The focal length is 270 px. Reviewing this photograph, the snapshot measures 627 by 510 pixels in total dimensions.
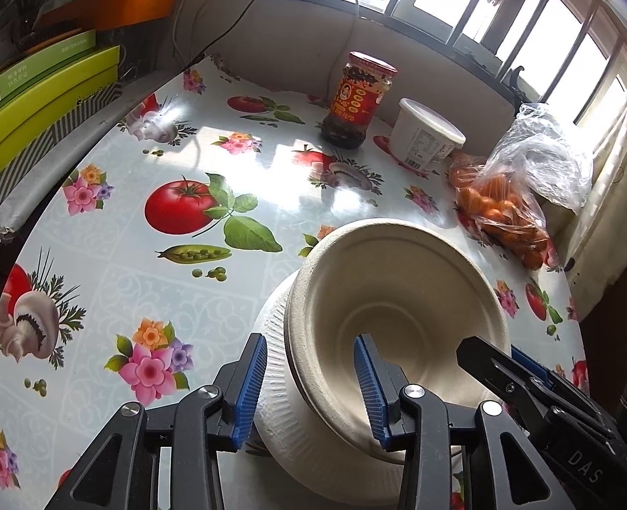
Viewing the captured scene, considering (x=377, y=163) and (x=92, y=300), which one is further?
(x=377, y=163)

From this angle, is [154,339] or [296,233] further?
[296,233]

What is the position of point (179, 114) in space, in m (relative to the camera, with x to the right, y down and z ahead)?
(-0.178, -0.193, 0.293)

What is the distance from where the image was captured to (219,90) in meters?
0.367

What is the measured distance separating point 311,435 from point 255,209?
0.616 feet

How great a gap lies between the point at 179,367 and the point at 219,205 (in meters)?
0.142

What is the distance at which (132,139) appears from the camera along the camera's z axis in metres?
0.231

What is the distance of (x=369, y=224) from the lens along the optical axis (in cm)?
14.8

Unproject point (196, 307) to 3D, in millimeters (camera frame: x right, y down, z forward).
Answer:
(-79, 35, 168)

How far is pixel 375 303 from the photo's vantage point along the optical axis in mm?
169

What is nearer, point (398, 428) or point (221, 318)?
point (398, 428)

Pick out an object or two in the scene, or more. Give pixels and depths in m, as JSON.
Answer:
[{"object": "red-labelled sauce jar", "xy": [360, 98], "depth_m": 0.298}, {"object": "white lidded tub", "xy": [425, 137], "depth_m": 0.339}, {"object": "flowered oilcloth", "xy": [136, 285], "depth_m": 0.160}]

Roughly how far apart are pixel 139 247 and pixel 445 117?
610mm

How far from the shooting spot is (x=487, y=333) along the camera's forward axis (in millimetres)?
134

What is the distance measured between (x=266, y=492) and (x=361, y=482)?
0.057 meters

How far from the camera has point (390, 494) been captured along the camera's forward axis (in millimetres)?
101

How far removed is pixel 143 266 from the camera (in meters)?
0.171

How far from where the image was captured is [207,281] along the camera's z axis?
0.595 feet
